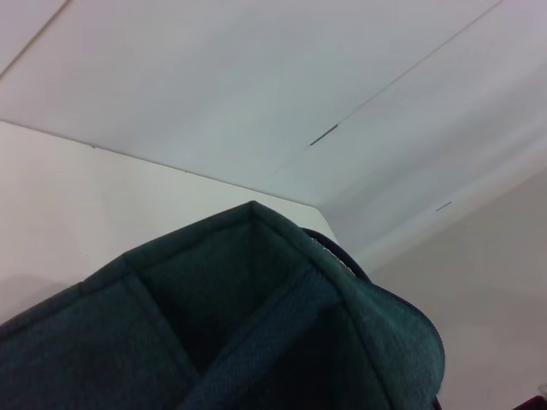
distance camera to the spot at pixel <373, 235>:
1198 millimeters
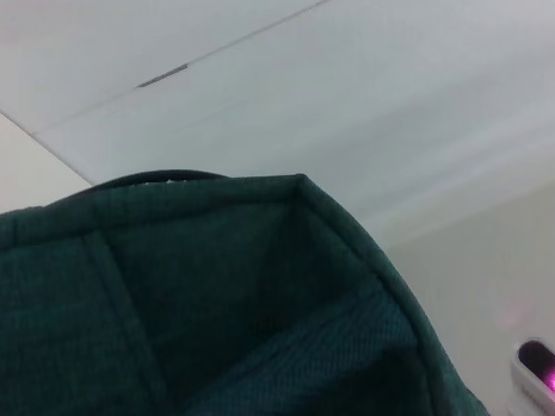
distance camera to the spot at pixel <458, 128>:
982 millimeters
